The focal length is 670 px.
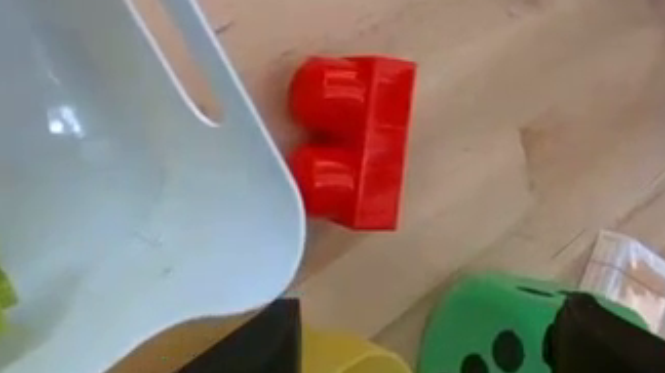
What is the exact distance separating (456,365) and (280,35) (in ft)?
0.519

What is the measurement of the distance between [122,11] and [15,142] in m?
0.061

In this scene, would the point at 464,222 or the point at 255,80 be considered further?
the point at 464,222

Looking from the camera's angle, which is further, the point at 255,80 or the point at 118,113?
the point at 255,80

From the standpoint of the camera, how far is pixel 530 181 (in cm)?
33.6

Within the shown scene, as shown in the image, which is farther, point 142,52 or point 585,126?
point 585,126

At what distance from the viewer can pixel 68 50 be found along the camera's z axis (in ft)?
0.681

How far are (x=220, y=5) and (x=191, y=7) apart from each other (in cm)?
9.2

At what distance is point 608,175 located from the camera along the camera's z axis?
0.371 metres

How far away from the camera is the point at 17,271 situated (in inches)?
8.13

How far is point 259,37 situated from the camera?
0.800ft

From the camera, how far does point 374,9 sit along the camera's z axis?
0.883 ft

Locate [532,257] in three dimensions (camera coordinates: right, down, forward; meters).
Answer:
(0.106, 0.038, 0.346)

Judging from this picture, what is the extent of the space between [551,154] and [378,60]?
14.4 cm

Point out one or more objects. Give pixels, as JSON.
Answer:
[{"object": "tub", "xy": [196, 99]}]

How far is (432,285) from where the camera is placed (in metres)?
0.309

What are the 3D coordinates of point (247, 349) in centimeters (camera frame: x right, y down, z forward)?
(-1.1, 2.1, 8.5)

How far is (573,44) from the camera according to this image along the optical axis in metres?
0.338
